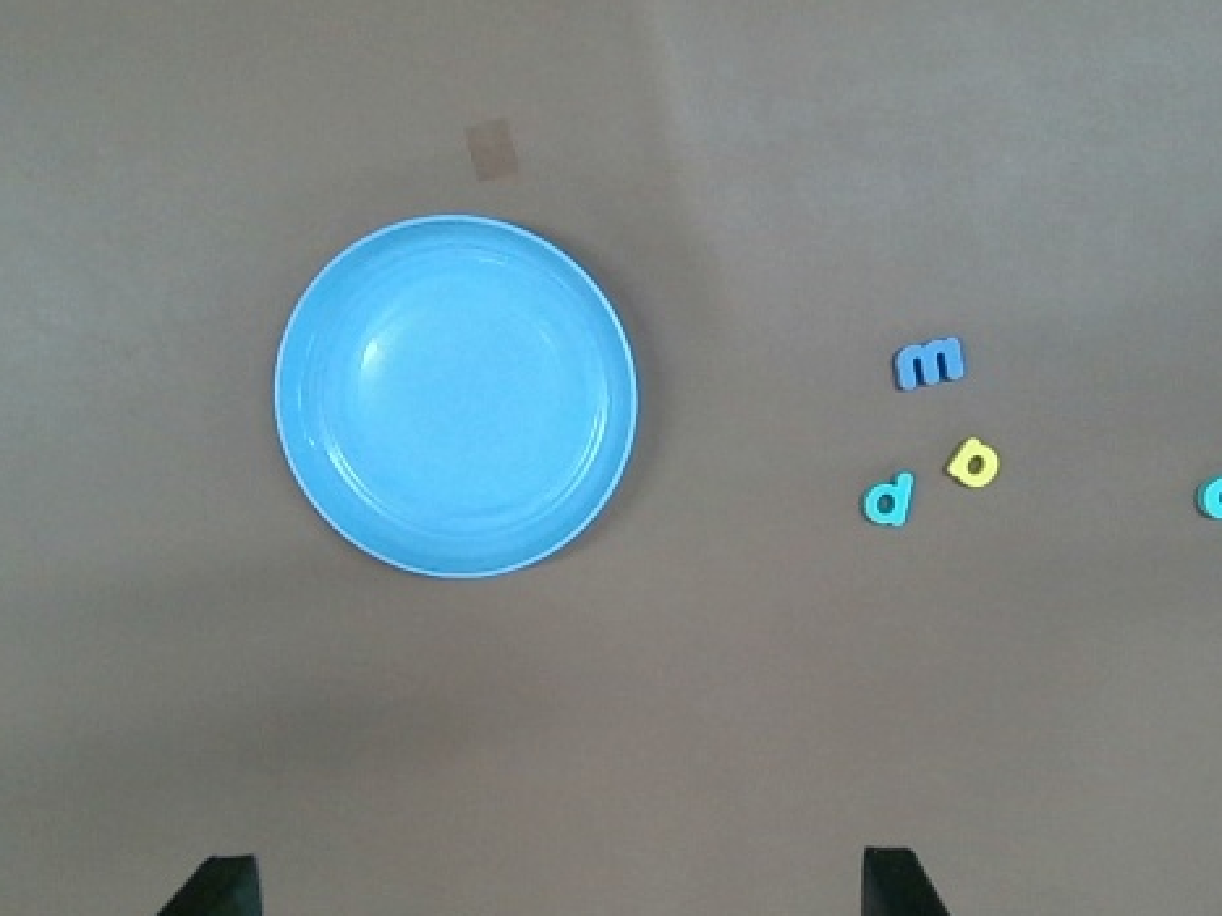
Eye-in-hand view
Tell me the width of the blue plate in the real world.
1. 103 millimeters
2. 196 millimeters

2

